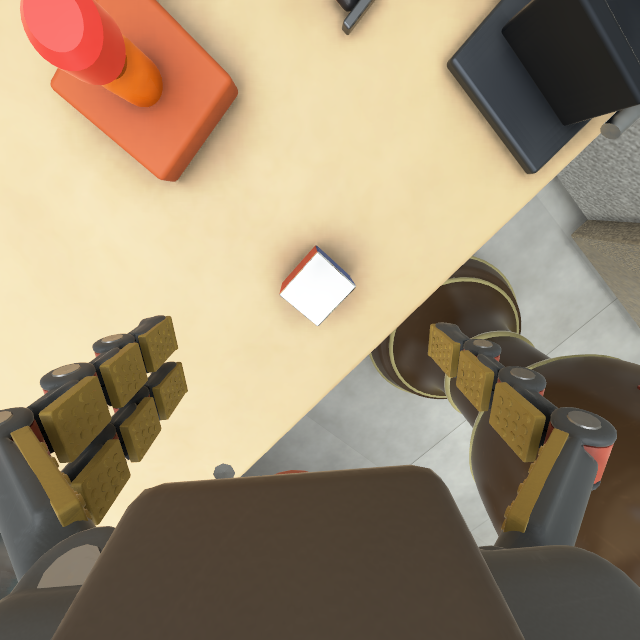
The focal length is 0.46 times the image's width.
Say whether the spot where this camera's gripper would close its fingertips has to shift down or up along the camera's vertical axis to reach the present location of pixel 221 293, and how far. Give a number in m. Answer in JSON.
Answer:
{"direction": "up", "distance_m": 0.042}

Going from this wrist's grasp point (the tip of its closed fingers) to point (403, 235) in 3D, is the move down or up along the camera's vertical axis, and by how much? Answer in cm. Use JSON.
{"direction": "up", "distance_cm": 10.1}

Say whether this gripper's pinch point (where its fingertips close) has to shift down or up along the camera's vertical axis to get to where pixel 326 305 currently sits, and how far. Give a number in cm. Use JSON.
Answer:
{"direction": "up", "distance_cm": 2.8}

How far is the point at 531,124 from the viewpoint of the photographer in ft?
0.920

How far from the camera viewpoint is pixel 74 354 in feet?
1.152

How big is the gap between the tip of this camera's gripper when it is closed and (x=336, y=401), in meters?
1.225

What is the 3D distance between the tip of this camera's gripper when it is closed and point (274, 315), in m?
0.185

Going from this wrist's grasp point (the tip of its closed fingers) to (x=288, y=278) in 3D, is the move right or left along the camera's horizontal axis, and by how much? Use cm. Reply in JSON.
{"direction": "left", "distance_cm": 2.4}

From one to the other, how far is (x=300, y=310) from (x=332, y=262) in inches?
2.17

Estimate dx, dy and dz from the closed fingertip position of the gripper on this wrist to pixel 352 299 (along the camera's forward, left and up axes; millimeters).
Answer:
(177, -43, 37)

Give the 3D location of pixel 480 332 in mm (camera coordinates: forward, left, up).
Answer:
(807, -414, -32)

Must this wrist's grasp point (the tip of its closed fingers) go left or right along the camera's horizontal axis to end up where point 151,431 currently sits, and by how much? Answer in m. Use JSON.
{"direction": "left", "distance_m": 0.064}

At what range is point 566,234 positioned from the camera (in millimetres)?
1139

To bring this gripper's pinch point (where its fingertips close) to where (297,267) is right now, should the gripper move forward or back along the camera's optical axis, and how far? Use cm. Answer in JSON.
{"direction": "forward", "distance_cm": 14.7}

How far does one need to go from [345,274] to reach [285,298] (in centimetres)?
6.3

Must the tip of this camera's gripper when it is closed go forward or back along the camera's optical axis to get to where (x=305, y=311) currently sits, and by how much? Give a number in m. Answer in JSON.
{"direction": "forward", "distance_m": 0.131}

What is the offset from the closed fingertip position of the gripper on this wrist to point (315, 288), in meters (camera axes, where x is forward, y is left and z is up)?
(0.124, -0.003, 0.043)

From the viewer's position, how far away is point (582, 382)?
463 millimetres

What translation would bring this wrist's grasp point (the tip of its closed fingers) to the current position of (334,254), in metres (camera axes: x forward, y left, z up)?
(0.158, -0.023, 0.082)

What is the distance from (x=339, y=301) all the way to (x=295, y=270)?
0.181ft
